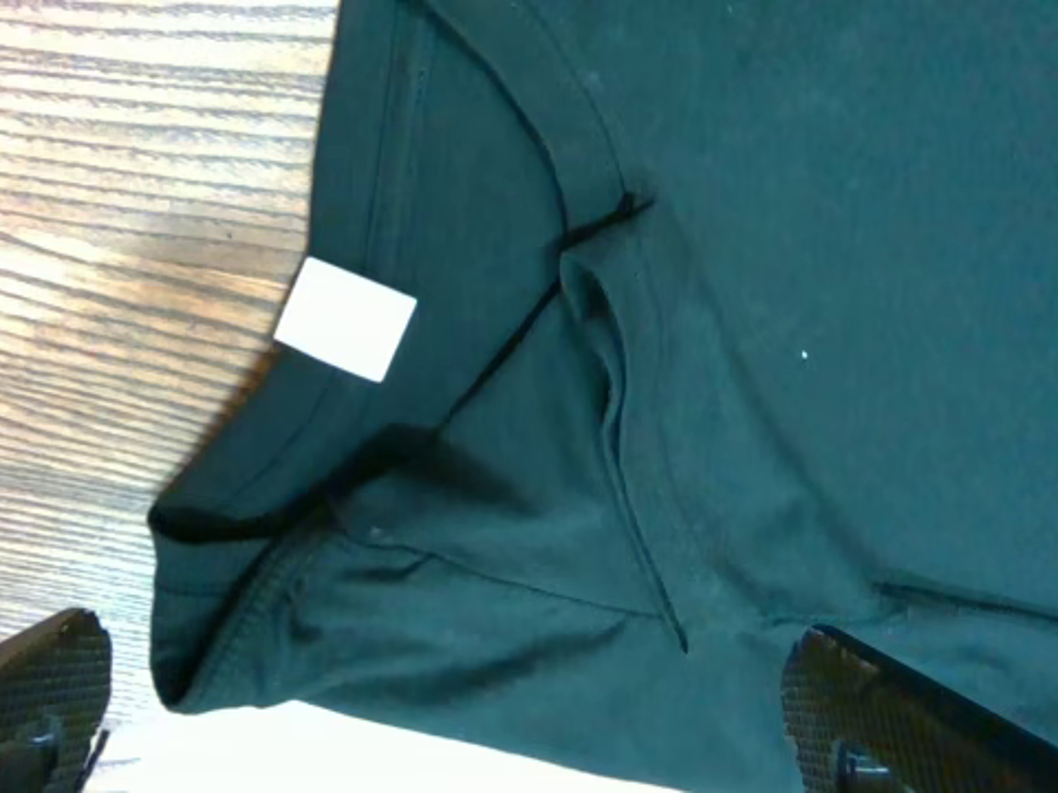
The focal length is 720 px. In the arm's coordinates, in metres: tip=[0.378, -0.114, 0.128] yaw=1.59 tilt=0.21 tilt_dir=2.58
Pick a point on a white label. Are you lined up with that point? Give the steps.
White label: at (344, 320)
Going straight down, the gripper lands at: (401, 385)
Error right in the picture ~ -0.017 m
Error up in the picture ~ 0.021 m
Picture right, in the arm's axes = (cos(yaw), sin(yaw)) = (cos(1.59), sin(1.59)) = (-0.019, 1.000)
Picture up, in the arm's axes = (-sin(yaw), cos(yaw)) = (-1.000, -0.019)
Move = error right * picture right + error up * picture up = -0.017 * (-0.019, 1.000) + 0.021 * (-1.000, -0.019) = (-0.021, -0.017) m
New position = tip + move = (0.378, -0.114) + (-0.021, -0.017) = (0.357, -0.131) m
Length of the move = sqrt((-0.021)**2 + (-0.017)**2) = 0.027 m
Lined up (within 0.02 m)? 0.027 >= 0.02, so no
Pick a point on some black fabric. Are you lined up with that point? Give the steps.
Black fabric: at (754, 415)
Going straight down, the gripper lands at: (401, 385)
Error right in the picture ~ 0.118 m
Error up in the picture ~ -0.012 m
Picture right, in the arm's axes = (cos(yaw), sin(yaw)) = (cos(1.59), sin(1.59)) = (-0.019, 1.000)
Picture up, in the arm's axes = (-sin(yaw), cos(yaw)) = (-1.000, -0.019)
Move = error right * picture right + error up * picture up = 0.118 * (-0.019, 1.000) + (-0.012) * (-1.000, -0.019) = (0.010, 0.118) m
New position = tip + move = (0.378, -0.114) + (0.010, 0.118) = (0.388, 0.004) m
Length of the move = sqrt(0.010**2 + 0.118**2) = 0.118 m
Lined up (within 0.02 m)? 0.118 >= 0.02, so no
